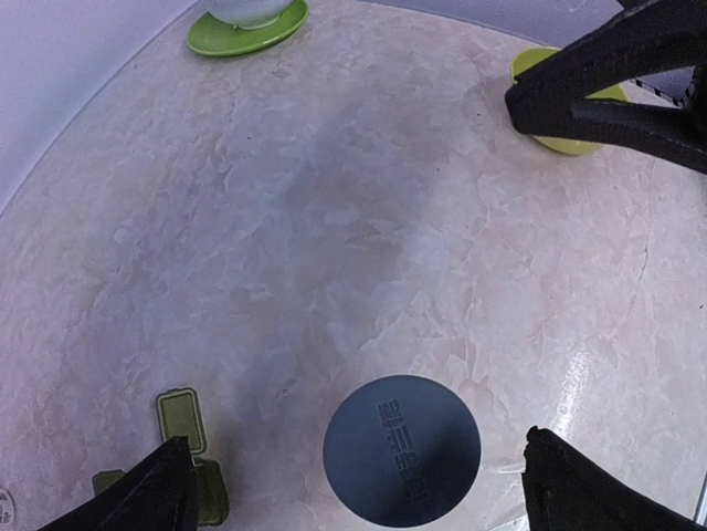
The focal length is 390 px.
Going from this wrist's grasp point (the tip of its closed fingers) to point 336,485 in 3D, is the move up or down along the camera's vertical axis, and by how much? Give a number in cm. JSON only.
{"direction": "down", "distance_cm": 1.7}

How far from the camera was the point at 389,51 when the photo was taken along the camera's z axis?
365 mm

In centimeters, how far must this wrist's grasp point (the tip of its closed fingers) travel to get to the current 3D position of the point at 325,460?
2.4

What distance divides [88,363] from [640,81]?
0.659m

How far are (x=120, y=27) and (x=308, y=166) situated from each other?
39.2 centimetres

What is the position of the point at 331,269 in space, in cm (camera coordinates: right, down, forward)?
(-1.5, 0.2, 26.2)

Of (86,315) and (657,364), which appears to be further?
(86,315)

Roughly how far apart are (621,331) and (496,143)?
0.590ft

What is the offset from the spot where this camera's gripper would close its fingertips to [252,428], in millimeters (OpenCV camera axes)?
(-64, 48, 124)

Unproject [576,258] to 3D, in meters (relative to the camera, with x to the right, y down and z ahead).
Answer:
(0.161, -0.006, 0.254)

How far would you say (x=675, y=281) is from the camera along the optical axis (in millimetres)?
239

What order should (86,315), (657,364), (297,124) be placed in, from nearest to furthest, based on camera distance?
(657,364) → (86,315) → (297,124)

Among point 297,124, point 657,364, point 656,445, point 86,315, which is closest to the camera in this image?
point 656,445

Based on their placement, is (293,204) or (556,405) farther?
(293,204)

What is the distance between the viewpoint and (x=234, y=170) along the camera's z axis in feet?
1.000

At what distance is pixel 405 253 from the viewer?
0.864 feet

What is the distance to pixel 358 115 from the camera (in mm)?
323

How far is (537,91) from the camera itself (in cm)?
8.0

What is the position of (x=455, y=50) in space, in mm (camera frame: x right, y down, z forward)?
(107, -230, 364)

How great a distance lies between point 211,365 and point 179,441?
0.157 m

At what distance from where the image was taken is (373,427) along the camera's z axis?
11.7 centimetres

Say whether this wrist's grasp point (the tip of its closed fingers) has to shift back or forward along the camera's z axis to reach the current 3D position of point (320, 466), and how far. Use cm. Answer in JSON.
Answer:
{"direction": "forward", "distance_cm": 11.3}

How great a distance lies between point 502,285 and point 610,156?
18.2 cm

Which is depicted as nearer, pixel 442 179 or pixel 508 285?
pixel 508 285

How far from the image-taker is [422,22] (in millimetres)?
391

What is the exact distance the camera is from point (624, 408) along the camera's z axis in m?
0.205

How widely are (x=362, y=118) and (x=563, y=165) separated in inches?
6.98
